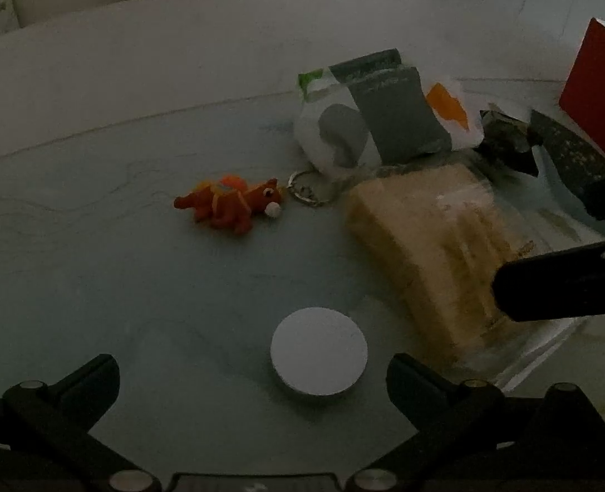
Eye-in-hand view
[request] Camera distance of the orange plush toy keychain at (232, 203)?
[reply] About 20.5 cm.
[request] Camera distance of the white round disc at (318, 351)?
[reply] About 16.1 cm.
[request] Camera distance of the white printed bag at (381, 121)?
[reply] About 22.0 cm.
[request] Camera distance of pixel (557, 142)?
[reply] About 31.5 cm.
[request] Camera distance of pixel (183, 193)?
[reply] About 22.7 cm.
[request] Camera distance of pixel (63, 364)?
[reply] About 15.6 cm.
